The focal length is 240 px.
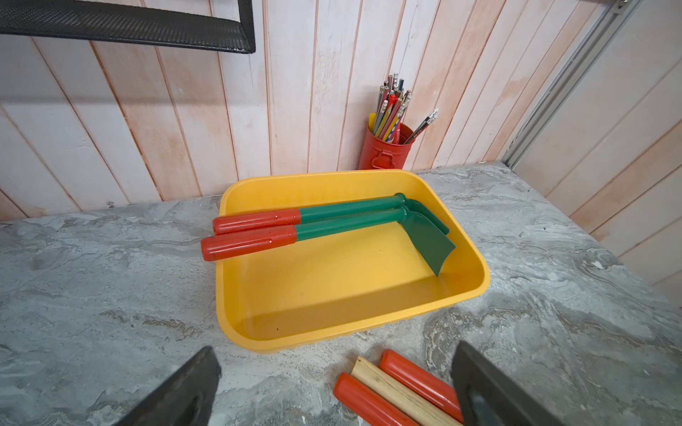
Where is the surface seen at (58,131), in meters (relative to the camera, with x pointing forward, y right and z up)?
(0.325, -0.377, 0.111)

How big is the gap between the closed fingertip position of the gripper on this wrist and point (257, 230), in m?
0.22

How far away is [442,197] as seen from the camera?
533mm

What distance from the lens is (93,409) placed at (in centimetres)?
23.3

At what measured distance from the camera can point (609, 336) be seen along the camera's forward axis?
14.52 inches

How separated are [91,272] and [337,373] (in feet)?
1.14

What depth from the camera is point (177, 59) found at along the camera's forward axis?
1.053ft

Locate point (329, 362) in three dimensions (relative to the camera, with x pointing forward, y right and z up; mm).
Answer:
(291, -7, -165)

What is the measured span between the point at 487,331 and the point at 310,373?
0.26 m

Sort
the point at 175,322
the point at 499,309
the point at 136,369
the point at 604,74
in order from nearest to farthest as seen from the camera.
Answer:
the point at 136,369 < the point at 175,322 < the point at 499,309 < the point at 604,74

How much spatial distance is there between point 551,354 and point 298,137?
509 mm

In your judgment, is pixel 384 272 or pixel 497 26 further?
pixel 497 26

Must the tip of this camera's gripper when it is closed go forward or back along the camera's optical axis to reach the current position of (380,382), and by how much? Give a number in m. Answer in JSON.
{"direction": "forward", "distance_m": 0.174}

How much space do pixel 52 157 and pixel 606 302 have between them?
2.953 feet

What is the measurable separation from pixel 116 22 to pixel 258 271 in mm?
280

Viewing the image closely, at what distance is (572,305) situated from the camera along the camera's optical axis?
39.6cm

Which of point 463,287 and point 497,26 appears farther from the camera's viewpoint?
point 497,26

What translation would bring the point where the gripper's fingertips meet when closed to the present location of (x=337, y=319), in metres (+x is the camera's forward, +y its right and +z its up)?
(0.227, 0.003, -0.078)

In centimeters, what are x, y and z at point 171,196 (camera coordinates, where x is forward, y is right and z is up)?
(43.9, -30.1, 3.7)

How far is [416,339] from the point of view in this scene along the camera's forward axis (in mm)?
323

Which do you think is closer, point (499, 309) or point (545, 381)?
point (545, 381)

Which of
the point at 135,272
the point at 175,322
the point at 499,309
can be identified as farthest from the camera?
the point at 499,309

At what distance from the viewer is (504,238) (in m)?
0.48

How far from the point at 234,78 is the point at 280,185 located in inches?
6.37

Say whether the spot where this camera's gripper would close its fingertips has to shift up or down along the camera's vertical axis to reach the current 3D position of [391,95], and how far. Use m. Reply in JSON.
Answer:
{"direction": "up", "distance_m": 0.229}

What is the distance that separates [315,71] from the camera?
15.31 inches

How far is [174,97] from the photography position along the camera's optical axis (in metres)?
0.35
